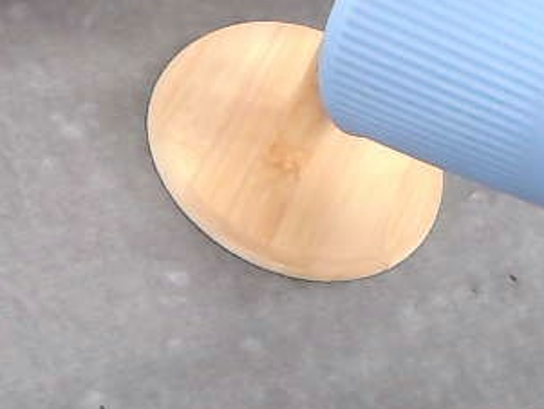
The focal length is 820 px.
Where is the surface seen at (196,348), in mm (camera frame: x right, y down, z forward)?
(-32, 61, 342)

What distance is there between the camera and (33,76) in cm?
39.5

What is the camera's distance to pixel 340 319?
37.4cm

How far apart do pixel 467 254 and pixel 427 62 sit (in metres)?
0.185

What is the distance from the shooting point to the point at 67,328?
329 mm

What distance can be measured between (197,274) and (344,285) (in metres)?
0.071

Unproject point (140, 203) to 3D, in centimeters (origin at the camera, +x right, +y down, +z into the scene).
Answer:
(-6.1, -0.1, 37.5)

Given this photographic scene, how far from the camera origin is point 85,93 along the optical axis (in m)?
0.400

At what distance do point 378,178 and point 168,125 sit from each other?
106mm

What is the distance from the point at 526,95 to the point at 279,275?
0.530ft

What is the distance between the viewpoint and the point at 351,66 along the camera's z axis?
26.8cm

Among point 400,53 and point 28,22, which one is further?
point 28,22

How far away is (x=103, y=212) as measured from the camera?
1.198ft

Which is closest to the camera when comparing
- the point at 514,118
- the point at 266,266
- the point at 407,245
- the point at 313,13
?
the point at 514,118

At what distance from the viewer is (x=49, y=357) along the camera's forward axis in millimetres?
319

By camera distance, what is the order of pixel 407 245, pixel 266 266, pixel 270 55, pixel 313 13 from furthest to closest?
pixel 313 13, pixel 270 55, pixel 407 245, pixel 266 266

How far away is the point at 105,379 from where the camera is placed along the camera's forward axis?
0.321 m

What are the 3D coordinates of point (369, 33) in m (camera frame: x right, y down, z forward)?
(0.030, -0.052, 0.262)

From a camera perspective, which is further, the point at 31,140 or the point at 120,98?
the point at 120,98

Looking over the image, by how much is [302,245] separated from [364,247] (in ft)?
0.102

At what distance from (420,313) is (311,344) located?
0.197 ft

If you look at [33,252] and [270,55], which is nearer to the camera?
[33,252]

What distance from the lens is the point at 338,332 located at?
0.369 metres
